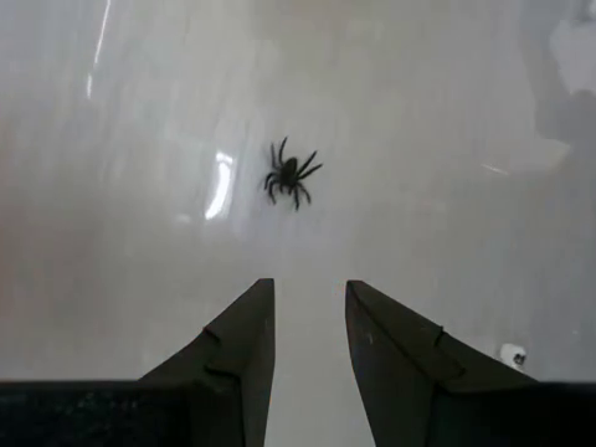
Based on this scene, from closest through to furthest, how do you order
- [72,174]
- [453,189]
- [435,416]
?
[435,416] → [72,174] → [453,189]

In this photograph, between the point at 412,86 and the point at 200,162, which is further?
the point at 412,86

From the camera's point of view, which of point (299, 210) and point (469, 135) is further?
point (469, 135)

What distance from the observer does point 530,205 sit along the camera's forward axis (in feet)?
0.891

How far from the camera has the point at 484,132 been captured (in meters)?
0.255

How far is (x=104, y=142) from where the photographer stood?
172mm

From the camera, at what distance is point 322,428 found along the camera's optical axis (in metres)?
0.215

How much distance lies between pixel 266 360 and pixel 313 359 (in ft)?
0.457

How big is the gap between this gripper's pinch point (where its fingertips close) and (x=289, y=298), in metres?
0.099

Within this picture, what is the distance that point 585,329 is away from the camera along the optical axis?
0.295 meters

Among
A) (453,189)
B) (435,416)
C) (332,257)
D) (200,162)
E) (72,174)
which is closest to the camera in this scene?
(435,416)

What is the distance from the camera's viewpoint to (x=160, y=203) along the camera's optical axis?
0.594 ft

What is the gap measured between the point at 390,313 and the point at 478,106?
0.212 m

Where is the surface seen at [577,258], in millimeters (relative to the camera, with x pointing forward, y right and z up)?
(290, 195, -25)

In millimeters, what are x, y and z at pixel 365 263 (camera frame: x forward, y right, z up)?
(223, 37, -22)

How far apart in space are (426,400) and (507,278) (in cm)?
23.2

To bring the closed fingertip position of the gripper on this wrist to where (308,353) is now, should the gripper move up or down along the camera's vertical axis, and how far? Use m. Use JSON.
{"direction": "down", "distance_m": 0.048}

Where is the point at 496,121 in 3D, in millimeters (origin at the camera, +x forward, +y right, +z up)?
(258, 123, 64)

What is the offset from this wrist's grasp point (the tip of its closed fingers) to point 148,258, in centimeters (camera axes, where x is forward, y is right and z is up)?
(6.9, -7.2, 0.4)

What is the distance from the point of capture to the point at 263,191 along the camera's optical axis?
0.200 meters

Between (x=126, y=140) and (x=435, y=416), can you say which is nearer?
(x=435, y=416)

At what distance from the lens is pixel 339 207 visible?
0.217 metres

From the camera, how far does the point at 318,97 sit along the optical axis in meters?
0.211

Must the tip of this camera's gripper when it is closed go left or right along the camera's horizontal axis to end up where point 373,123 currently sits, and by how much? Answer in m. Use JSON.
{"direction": "right", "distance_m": 0.037}

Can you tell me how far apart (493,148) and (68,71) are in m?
0.239

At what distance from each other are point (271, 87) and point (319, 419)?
6.88 inches

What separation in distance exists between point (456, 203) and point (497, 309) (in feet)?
0.248
